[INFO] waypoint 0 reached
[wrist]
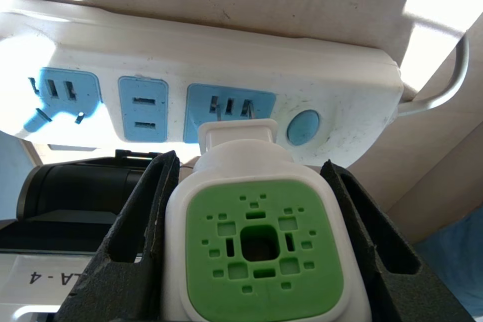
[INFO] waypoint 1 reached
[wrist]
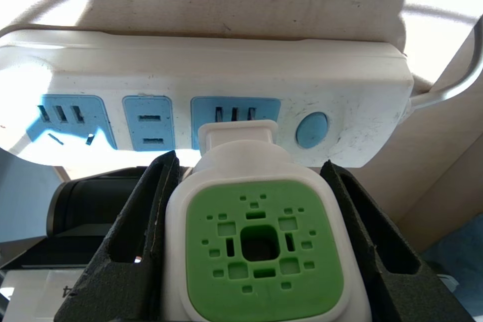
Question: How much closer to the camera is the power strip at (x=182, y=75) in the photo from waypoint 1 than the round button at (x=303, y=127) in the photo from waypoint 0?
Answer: 3cm.

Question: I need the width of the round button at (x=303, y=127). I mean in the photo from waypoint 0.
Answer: Approx. 2cm.

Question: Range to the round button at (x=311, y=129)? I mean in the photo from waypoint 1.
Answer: Approx. 17cm.

